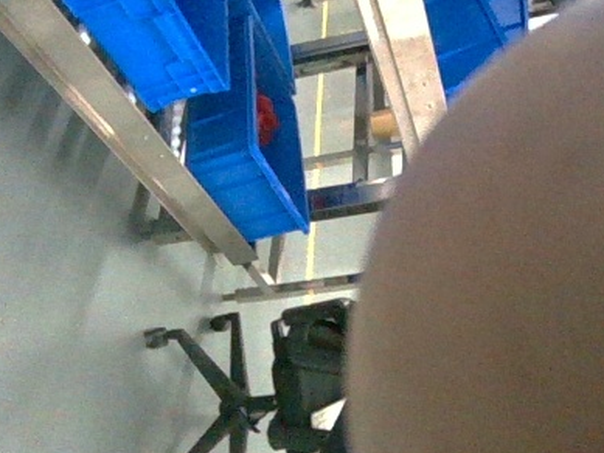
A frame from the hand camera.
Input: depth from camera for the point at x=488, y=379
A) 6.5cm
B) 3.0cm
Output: A) 6.5cm
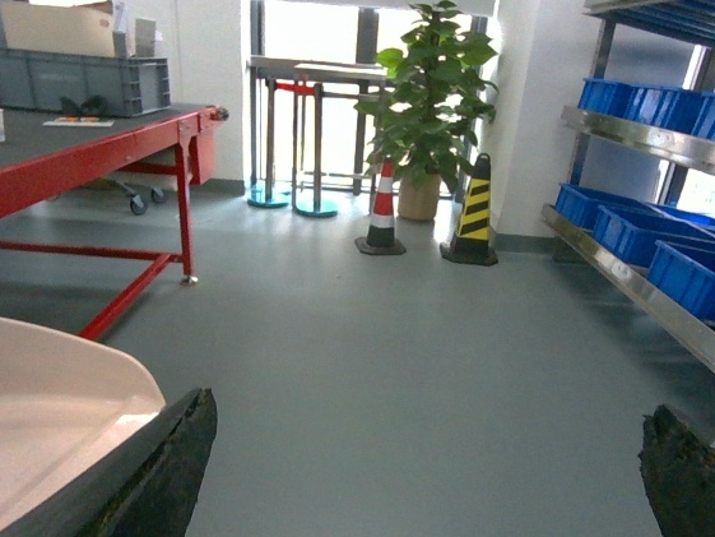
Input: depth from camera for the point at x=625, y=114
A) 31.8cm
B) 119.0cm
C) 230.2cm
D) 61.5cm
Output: C) 230.2cm
